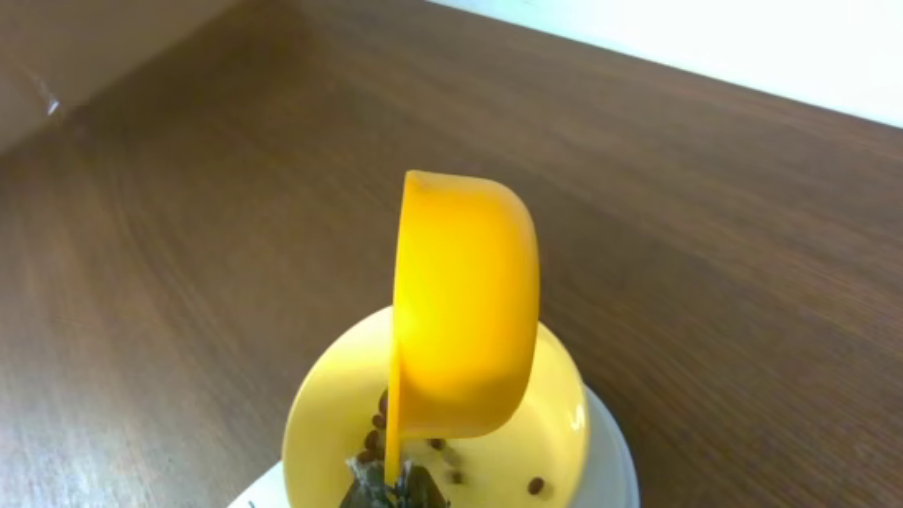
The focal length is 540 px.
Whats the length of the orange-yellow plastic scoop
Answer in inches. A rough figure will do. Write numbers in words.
Two inches.

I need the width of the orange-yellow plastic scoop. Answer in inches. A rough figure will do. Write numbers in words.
One inch.

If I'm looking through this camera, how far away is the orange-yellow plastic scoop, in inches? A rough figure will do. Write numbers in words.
Four inches.

